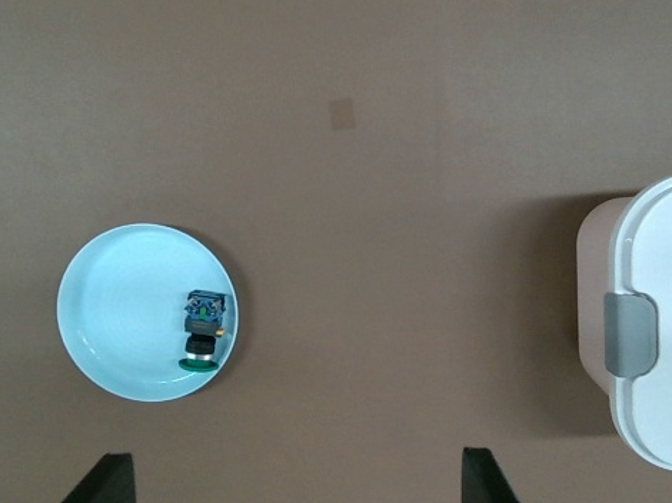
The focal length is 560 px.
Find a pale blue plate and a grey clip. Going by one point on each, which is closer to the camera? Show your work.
Pale blue plate: at (119, 303), depth: about 57.6 cm
Grey clip: at (632, 335), depth: about 41.3 cm
Comparison: 41.3 < 57.6
Closer: grey clip
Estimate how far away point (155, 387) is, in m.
0.577
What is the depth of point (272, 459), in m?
0.594
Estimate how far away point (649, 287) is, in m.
0.409
